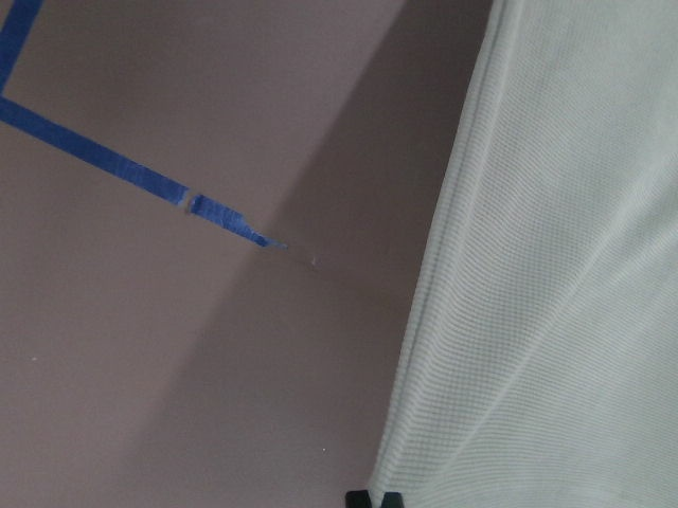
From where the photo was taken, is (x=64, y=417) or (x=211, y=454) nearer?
(x=64, y=417)

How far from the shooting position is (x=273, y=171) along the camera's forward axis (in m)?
0.245

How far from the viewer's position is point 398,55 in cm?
24.6

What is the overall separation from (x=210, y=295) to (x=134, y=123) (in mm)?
89

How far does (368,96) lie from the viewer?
0.247 meters

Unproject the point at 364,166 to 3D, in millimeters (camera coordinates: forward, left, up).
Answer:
(253, -13, 46)

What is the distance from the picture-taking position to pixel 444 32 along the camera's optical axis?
9.74 inches

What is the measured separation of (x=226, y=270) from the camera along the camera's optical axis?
0.810 feet

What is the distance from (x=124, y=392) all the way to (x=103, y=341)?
0.029m

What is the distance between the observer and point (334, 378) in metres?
0.270

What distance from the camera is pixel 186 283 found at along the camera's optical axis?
0.244 m

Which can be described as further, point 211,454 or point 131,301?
point 211,454

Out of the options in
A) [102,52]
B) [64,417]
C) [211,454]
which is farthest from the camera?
[211,454]

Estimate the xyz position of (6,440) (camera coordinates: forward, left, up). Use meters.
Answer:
(0.237, 0.161, -0.089)

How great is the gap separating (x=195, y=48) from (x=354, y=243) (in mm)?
121

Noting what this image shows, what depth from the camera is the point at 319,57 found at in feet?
0.786

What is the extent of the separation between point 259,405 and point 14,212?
0.151 m

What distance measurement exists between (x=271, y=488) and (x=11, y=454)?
132mm

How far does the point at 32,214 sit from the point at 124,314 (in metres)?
0.062

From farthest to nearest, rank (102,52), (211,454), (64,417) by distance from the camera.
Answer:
(211,454) > (64,417) > (102,52)

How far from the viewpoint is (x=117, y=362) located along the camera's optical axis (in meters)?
0.243

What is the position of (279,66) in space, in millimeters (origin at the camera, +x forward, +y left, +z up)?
(237, 29, 92)
